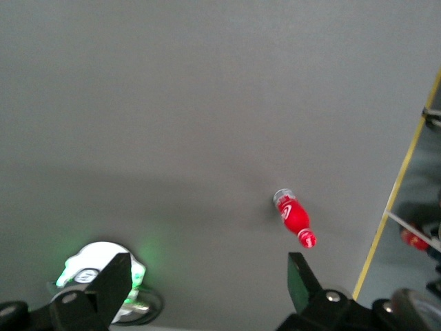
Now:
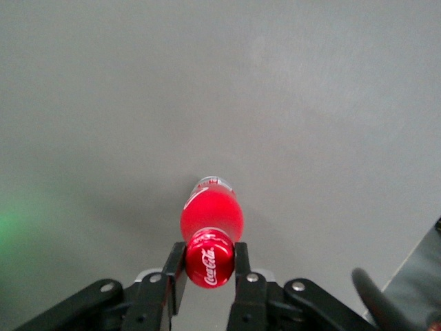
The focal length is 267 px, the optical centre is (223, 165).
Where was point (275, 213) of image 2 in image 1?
[308, 183]
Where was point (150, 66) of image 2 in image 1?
[203, 127]
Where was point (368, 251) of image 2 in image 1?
[371, 183]
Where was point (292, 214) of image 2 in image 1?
[318, 180]
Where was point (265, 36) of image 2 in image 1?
[267, 81]
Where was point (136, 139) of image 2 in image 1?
[210, 172]
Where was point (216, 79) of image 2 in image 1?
[246, 119]
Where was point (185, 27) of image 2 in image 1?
[216, 96]
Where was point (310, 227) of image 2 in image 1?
[331, 183]
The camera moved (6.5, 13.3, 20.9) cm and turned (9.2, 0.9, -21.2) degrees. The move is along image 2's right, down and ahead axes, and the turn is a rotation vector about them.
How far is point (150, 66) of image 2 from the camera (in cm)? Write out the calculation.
In image 1: (203, 127)
Lens distortion: small
With the camera's turn undone = (203, 127) rotated by (-9.2, -0.9, 21.2) degrees = (206, 164)
Parallax in y = 164 - 66 = 98 px
Pixels from centre = 164 - 165 = -1 px
Depth = (focal length * move down - pixels from centre * move ahead) / parallax = (267 * 13.3 - (-1) * 20.9) / 98 = (3551.1 - (-20.9)) / 98 = 3572 / 98 = 36.4 cm
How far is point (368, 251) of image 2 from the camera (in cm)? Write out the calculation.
In image 1: (371, 183)
Lens distortion: small
With the camera's turn undone = (371, 183) rotated by (-9.2, -0.9, 21.2) degrees = (346, 280)
Parallax in y = 280 - 251 = 29 px
Pixels from centre = 280 - 165 = 115 px
Depth = (focal length * move down - pixels from centre * move ahead) / parallax = (267 * 13.3 - 115 * 20.9) / 29 = (3551.1 - 2403.5) / 29 = 1147.6 / 29 = 39.6 cm
